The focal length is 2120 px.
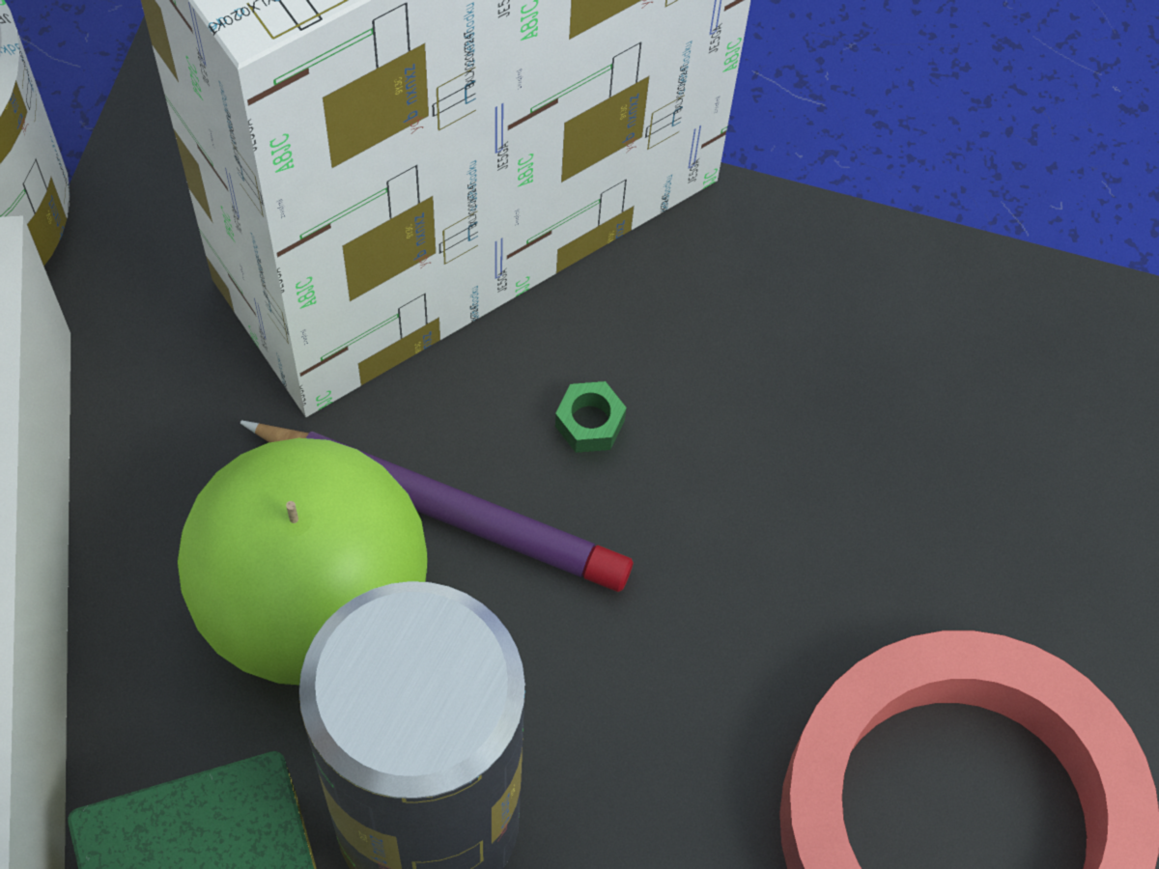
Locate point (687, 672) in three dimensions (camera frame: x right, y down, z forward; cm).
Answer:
(3.2, 7.2, 63.9)

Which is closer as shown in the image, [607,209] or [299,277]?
[299,277]

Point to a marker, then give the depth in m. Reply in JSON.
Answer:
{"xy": [492, 520], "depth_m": 0.645}

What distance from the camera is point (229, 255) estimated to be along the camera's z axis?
0.635m

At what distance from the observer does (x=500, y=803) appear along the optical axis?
53.5 cm

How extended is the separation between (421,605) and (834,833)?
160 mm

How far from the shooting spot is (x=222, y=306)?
2.245 feet

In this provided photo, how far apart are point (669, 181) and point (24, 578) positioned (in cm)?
24.3

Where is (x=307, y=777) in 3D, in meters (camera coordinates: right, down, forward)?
(-0.080, 0.101, 0.622)

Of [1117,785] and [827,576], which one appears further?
[827,576]

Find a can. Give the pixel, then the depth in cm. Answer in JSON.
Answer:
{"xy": [417, 729], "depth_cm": 49.1}

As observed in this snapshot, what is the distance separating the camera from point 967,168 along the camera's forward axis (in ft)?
2.353

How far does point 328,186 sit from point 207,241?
0.109m

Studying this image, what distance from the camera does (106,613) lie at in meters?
0.640

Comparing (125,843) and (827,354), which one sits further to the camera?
(827,354)

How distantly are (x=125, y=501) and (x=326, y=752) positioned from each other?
191mm

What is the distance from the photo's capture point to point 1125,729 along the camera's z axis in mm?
612

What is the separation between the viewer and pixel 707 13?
607mm

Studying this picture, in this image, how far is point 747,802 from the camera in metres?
0.624
